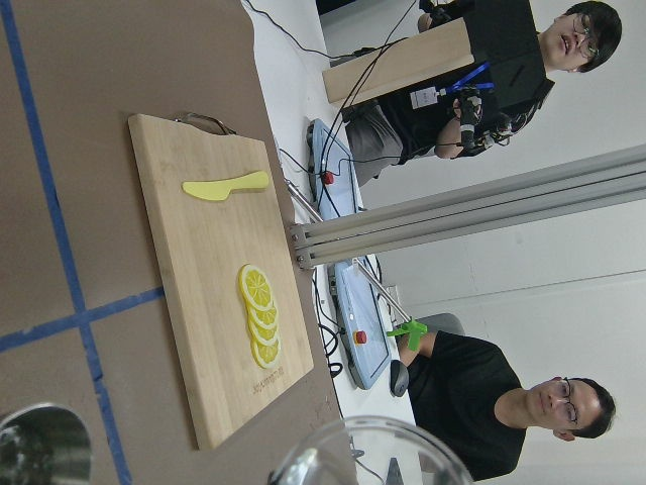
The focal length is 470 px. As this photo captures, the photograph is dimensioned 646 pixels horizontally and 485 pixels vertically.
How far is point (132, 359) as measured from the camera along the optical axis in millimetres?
403

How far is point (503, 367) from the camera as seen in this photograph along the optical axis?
65.19 inches

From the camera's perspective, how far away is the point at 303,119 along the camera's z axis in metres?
1.117

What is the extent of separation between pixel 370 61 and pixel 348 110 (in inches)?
13.24

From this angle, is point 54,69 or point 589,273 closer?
point 54,69

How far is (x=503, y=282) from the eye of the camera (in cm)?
244.2

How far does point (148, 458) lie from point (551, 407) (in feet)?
4.645

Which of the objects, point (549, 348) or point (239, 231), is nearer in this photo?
point (239, 231)

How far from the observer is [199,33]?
0.603m

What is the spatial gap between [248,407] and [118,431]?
159mm

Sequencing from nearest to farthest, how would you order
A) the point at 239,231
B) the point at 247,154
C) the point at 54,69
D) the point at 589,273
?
1. the point at 54,69
2. the point at 239,231
3. the point at 247,154
4. the point at 589,273

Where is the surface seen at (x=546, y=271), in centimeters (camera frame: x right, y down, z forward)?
(112.3, 15.3, 235.7)

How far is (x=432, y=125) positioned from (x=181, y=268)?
133.5 centimetres

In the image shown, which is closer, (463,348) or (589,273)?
(463,348)

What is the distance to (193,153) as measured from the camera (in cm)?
51.0

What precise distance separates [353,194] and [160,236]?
0.841 meters

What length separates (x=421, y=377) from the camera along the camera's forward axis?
1686 mm

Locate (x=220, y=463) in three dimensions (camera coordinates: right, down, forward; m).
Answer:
(-0.106, 0.226, 0.475)

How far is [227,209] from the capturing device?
1.791 ft

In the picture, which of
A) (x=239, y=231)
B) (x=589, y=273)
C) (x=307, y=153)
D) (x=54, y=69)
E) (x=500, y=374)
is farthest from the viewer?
(x=589, y=273)

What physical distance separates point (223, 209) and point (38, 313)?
239mm

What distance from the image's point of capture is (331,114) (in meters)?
1.315

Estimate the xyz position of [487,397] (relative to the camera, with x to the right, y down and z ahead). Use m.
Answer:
(0.560, 0.538, 1.604)
